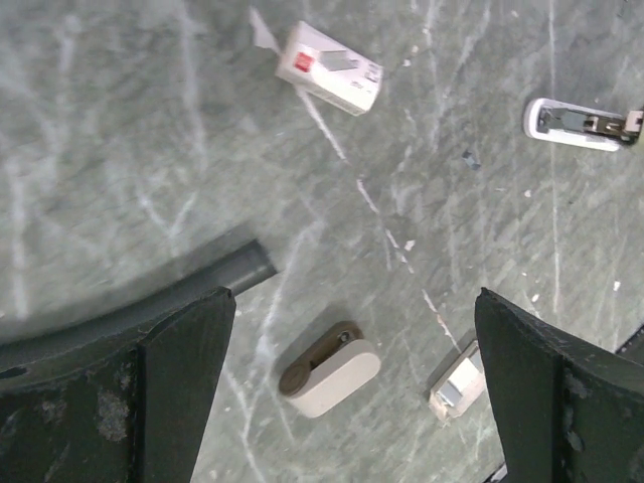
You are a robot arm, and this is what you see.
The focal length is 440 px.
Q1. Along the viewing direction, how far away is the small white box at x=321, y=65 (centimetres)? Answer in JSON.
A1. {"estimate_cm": 23.6}

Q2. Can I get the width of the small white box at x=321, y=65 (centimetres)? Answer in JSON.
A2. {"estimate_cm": 3.0}

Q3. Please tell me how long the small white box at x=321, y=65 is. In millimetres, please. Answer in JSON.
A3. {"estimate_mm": 56}

